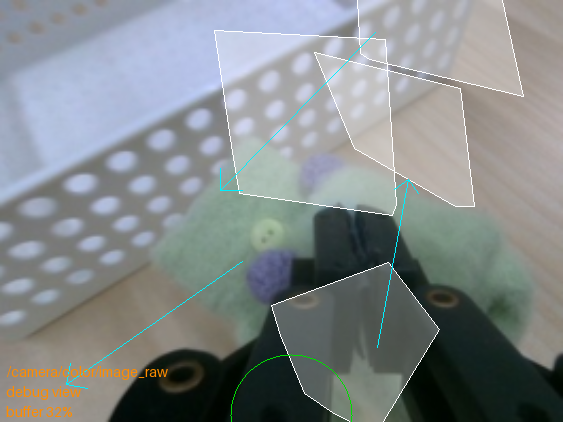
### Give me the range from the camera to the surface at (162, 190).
It's about 0.157 metres away.

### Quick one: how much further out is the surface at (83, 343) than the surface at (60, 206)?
0.046 metres more distance.

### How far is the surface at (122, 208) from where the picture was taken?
0.151 metres.

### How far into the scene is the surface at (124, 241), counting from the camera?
About 0.167 metres.

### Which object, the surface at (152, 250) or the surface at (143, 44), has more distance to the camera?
The more distant is the surface at (143, 44).

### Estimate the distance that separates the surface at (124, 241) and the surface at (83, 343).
Close to 0.054 metres.

